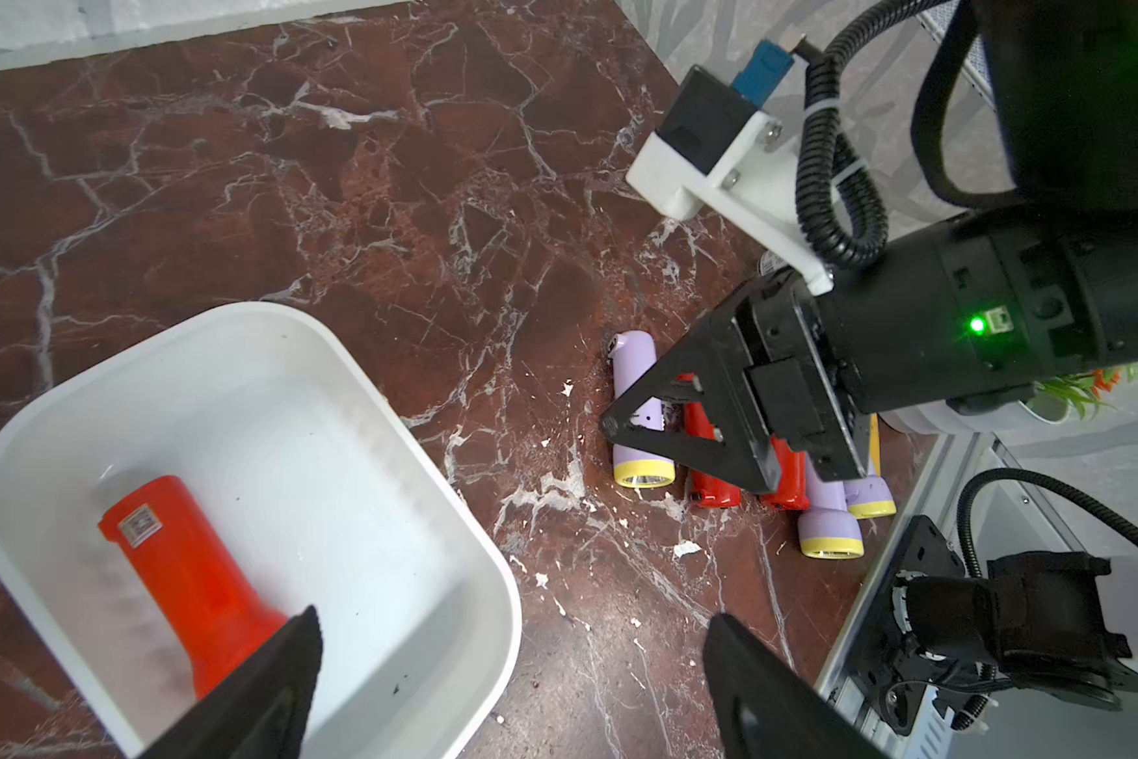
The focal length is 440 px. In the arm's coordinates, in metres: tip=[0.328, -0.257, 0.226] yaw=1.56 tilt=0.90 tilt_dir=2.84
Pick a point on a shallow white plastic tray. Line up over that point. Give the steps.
Shallow white plastic tray: pixel (238, 402)
Spot straight below the gripper: (400, 597)
Offset right in the image: about -0.113 m
Offset up in the image: about 0.110 m
Image right, in the arm's axes = (cos(yaw), sin(yaw)) = (cos(1.56), sin(1.56)) = (0.011, 1.000)
Image up, in the arm's axes = (-sin(yaw), cos(yaw)) = (-1.000, 0.011)
Move = offset right * image right + offset up * image up = -0.113 * (0.011, 1.000) + 0.110 * (-1.000, 0.011) = (-0.111, -0.112) m
Target = tip + move = (0.328, -0.257) + (-0.111, -0.112) = (0.217, -0.369) m
Length of the move = sqrt((-0.111)^2 + (-0.112)^2) = 0.158 m
Lined up already (within 0.02 m)? 0.158 >= 0.02, so no
